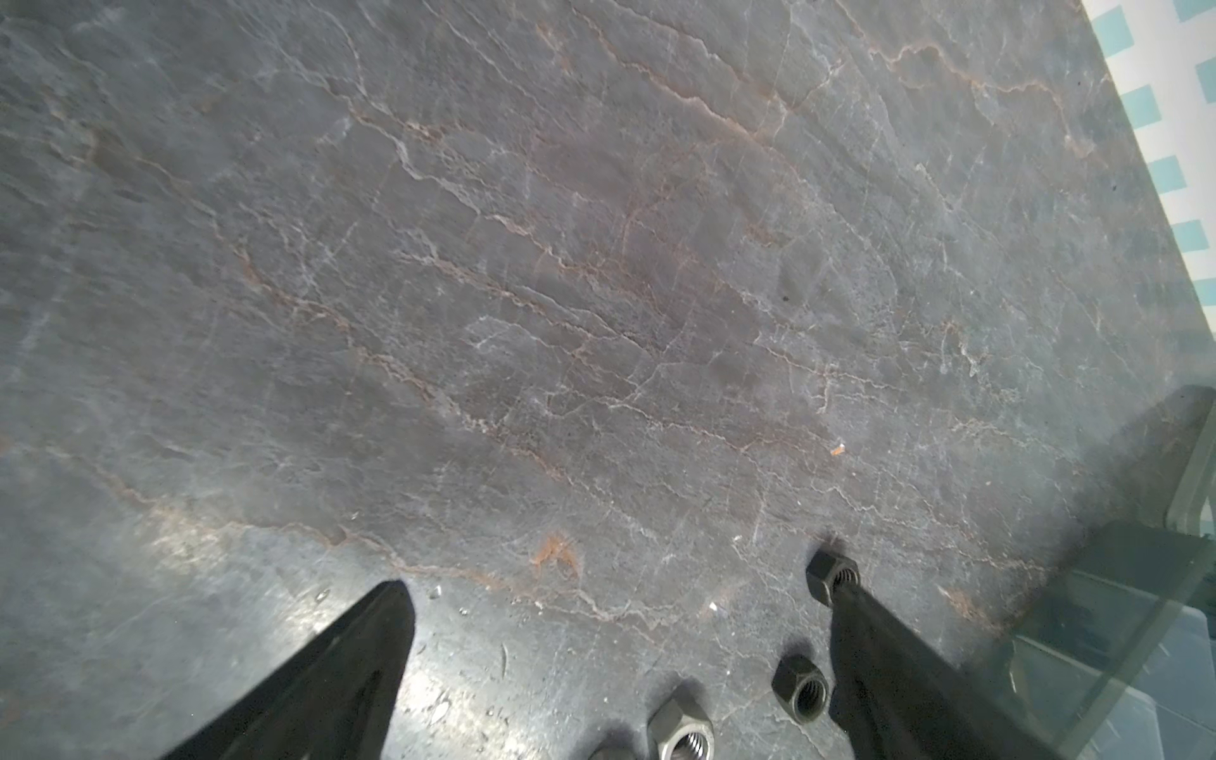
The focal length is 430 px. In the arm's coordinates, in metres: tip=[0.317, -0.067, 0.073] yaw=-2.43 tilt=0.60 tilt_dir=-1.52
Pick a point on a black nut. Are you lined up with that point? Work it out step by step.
Black nut: at (829, 571)
Where the gripper would land, going straight down: (546, 519)
Error right in the image ≈ 0.126 m
Error up in the image ≈ -0.035 m
Image right, in the arm's axes = (cos(yaw), sin(yaw)) = (cos(-2.43), sin(-2.43)) = (-0.757, -0.653)
Image up, in the arm's axes = (-sin(yaw), cos(yaw)) = (0.653, -0.757)
Move = error right · image right + error up · image up = 0.126 · (-0.757, -0.653) + (-0.035) · (0.653, -0.757) = (-0.118, -0.056) m
Goal = tip + move = (0.317, -0.067) + (-0.118, -0.056) = (0.199, -0.123) m
Distance to move = √((-0.118)² + (-0.056)²) = 0.131 m
Lined up (within 0.02 m)? 0.131 ≥ 0.02, so no
